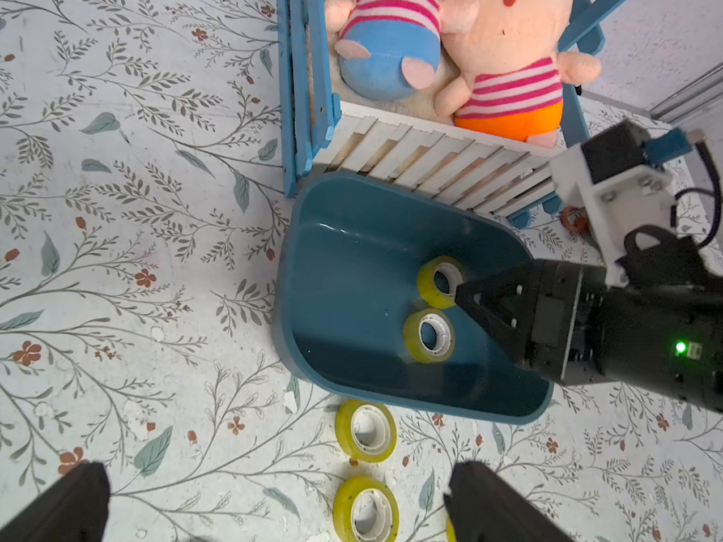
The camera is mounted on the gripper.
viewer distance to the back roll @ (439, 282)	41 cm
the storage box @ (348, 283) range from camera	36 cm
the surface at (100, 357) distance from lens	24 cm
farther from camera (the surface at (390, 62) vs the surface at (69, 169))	the surface at (390, 62)
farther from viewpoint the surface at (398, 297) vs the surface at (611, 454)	the surface at (611, 454)
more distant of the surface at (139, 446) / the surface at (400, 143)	the surface at (400, 143)
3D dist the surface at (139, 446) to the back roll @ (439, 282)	30 cm
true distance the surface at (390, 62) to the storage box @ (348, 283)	18 cm
